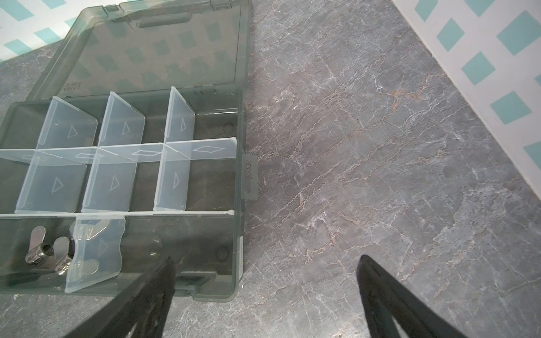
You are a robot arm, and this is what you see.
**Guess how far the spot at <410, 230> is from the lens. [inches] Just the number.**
7.8

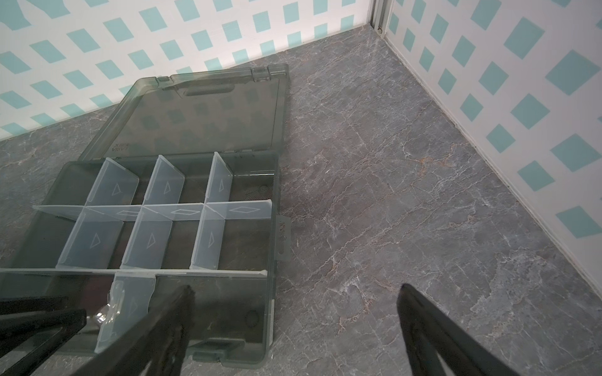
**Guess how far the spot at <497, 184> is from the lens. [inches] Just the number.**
10.2

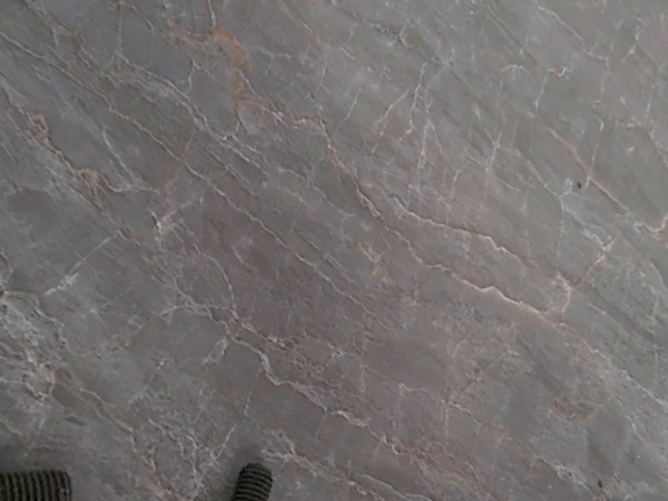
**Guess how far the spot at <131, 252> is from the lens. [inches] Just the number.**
9.4

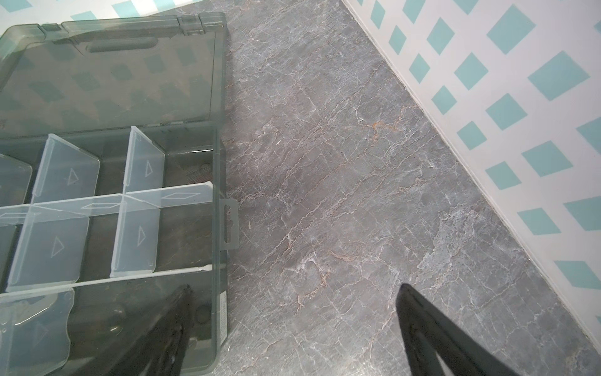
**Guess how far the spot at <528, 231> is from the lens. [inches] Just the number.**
10.1

